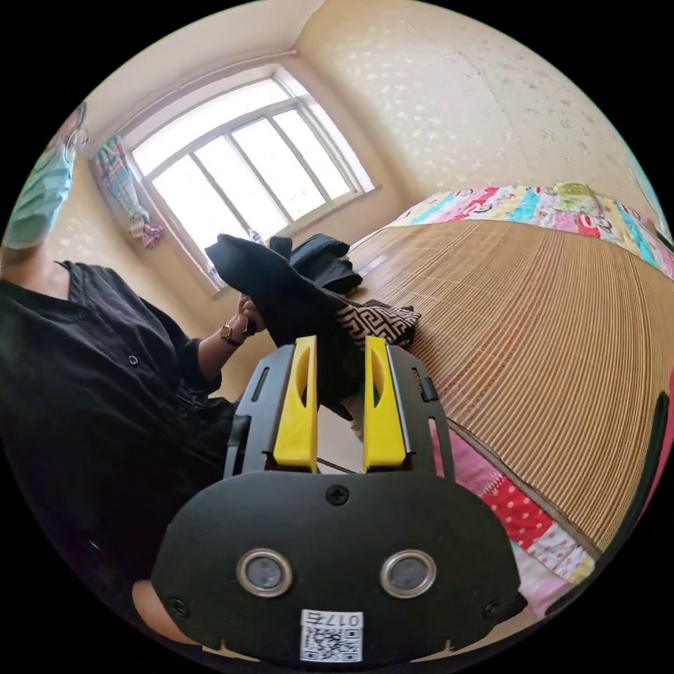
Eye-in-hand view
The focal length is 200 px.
1. what is the distance from camera to the spot at pixel (452,223) minus the distance to the spot at pixel (512,378)
by 65.5 cm
2. I'd like the distance from the camera to the spot at pixel (448,307).
Somewhere near 53.2 cm.
3. From the spot at pixel (232,201), how far is the spot at pixel (379,234)?
About 161.7 cm, straight-line.
4. I'd like the distance from the camera to the spot at pixel (478,217).
Close to 84.2 cm.
5. How far from the camera would you say the spot at pixel (232,201) is?
I'd say 161.8 cm.
6. Quick one: depth of the spot at pixel (330,220)?
Looks like 192.4 cm.
7. Range to the spot at pixel (379,234)?
Roughly 146.6 cm from the viewpoint.
